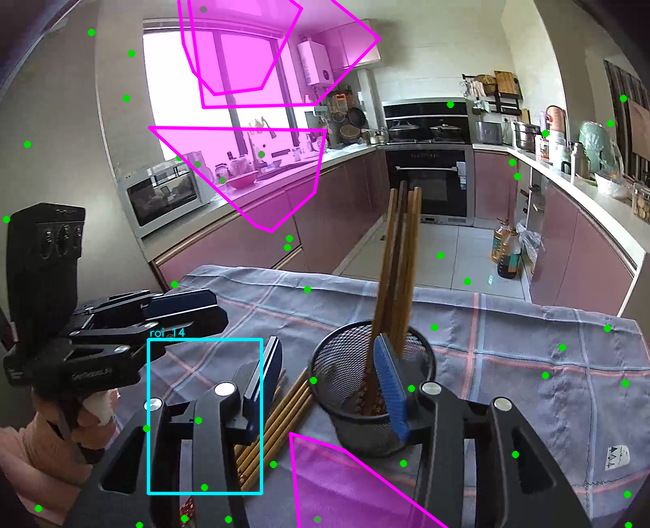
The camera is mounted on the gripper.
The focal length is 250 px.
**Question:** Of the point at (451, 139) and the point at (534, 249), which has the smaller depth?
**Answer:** The point at (534, 249).

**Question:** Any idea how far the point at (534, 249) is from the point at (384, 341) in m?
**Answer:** Around 1.51 m.

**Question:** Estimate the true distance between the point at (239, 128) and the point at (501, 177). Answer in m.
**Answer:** The distance is about 2.20 m.

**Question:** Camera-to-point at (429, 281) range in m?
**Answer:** The depth is 1.55 m.

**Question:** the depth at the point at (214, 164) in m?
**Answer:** 1.49 m or so.

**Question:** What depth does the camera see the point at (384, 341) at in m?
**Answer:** It's about 0.11 m away.

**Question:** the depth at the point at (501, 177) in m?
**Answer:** I'd say 1.63 m.

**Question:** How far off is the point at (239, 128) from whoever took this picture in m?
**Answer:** The point at (239, 128) sits about 1.59 m away.

